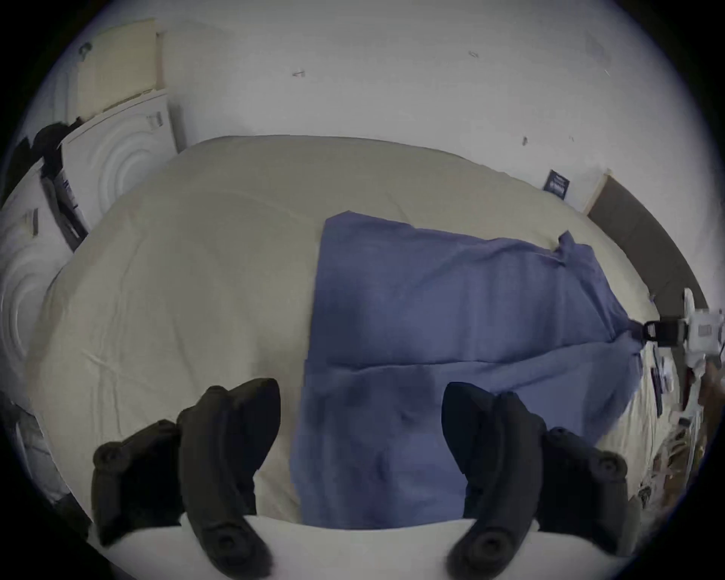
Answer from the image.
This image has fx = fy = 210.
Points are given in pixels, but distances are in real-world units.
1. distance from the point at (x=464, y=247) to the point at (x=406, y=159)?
42.9cm
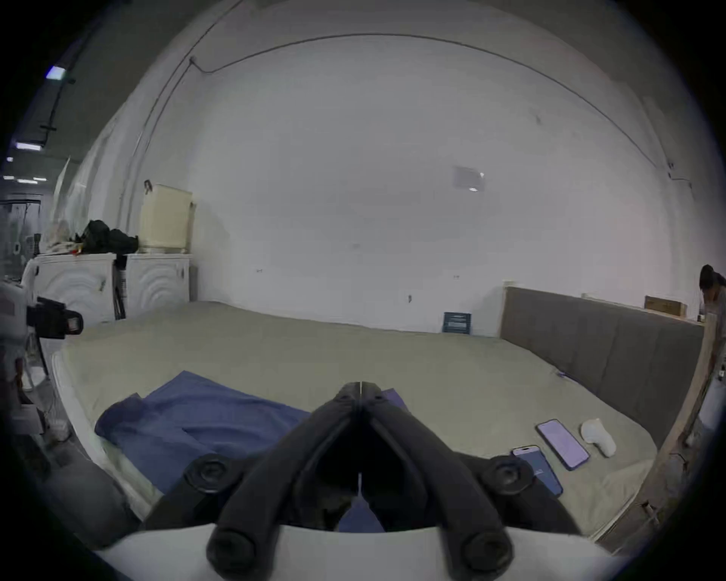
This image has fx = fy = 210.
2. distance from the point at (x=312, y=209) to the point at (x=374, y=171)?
45.0cm
